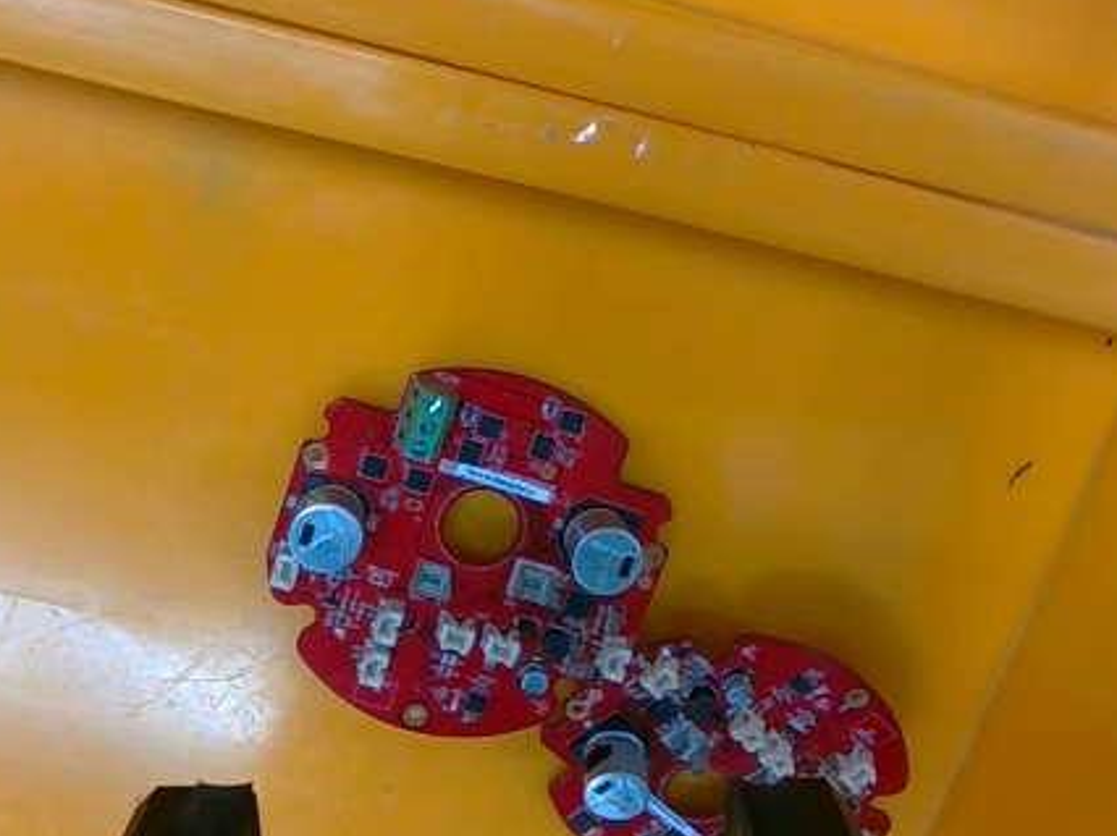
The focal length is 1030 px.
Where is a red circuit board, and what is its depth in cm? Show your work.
Location: (551, 462)
Opposite edges: (288, 493), (644, 612)
Size in pixels = sqrt((644 - 288)^2 + (612 - 493)^2) = 375 px
True size: about 9.1 cm
Distance from the camera = focal length * true size / size in pixels = 1030 * 9.1 / 375 = 25.0 cm
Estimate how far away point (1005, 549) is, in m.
0.26
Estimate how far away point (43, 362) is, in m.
0.24
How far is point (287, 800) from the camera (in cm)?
27.7
